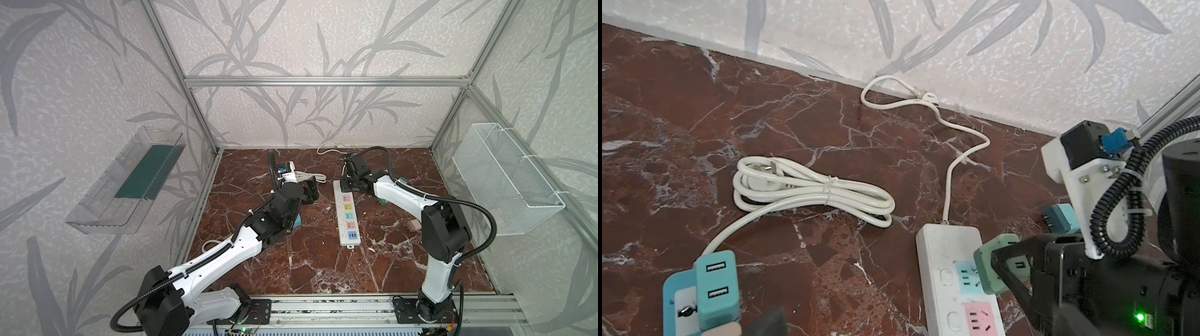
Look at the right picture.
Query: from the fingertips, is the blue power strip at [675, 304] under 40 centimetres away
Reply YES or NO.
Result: YES
